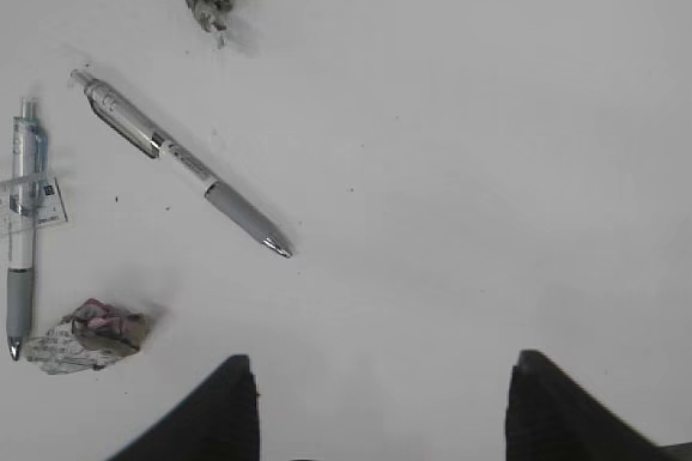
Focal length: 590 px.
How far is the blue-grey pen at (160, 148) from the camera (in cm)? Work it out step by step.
True span: about 14.9 cm
Edge pixels: (72, 74), (290, 256)
Apparent span = sqrt((290 - 72)^2 + (256 - 74)^2) = 284 px
Depth = focal length * true span / apparent span = 590 * 14.9 / 284 = 31.0 cm
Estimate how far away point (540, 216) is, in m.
0.308
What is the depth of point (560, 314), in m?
0.315
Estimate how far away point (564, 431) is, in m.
0.089
